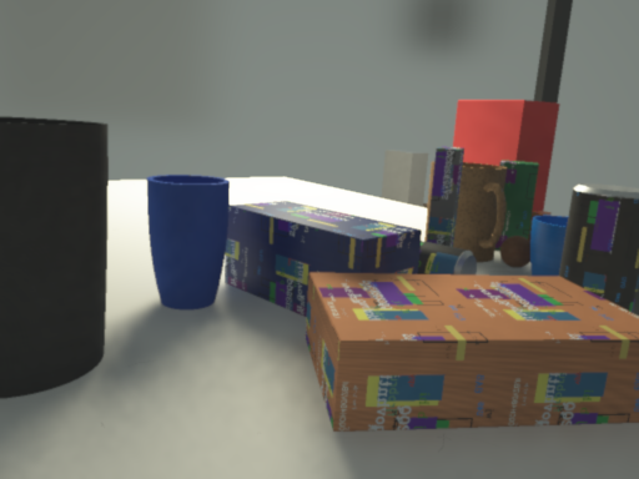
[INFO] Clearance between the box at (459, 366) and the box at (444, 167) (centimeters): 13.5 centimetres
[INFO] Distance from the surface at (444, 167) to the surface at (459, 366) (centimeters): 29.6 centimetres
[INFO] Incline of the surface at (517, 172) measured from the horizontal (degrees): 90 deg
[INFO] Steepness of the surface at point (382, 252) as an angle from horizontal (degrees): 90 deg
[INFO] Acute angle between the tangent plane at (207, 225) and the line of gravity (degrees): 3 deg
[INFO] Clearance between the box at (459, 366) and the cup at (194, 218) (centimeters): 9.6 centimetres
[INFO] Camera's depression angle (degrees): 13 deg
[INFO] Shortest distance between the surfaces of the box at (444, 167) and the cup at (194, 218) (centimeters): 21.3 centimetres
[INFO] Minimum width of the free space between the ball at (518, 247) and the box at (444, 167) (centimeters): 8.5 centimetres
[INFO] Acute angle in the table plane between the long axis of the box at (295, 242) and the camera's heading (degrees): 46 deg
